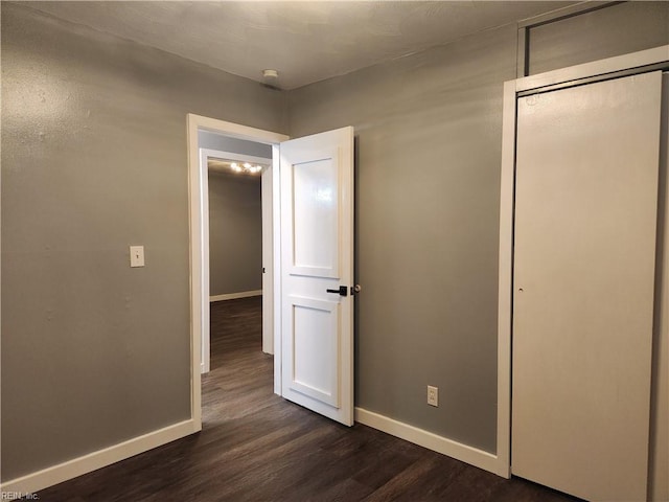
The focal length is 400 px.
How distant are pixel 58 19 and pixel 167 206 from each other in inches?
43.5

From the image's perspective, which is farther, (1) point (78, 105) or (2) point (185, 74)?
(2) point (185, 74)

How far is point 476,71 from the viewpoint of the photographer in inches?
88.6

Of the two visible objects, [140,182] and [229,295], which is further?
[229,295]

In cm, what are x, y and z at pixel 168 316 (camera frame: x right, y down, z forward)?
(-107, 42, 256)

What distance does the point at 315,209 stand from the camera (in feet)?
9.52

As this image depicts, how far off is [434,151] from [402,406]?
1655 mm

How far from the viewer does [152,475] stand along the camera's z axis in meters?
2.19

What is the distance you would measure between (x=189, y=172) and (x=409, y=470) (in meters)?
2.28

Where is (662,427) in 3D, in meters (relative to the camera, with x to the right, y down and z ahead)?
(1.47, 0.79, 1.78)

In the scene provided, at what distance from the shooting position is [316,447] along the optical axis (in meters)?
2.51

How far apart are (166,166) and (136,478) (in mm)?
1822

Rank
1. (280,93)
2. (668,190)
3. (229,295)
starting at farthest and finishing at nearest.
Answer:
(229,295)
(280,93)
(668,190)

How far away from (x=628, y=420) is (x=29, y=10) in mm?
3508

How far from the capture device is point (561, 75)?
6.41 ft

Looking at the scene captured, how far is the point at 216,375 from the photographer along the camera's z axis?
3779 millimetres

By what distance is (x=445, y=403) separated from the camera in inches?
94.8

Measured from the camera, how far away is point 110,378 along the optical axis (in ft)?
7.56

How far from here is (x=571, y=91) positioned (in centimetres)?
193

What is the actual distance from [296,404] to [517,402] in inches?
66.5

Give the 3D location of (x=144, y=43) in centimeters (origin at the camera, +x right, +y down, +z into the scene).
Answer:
(-114, -124, 237)

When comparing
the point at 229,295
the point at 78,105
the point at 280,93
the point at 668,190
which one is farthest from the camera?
the point at 229,295
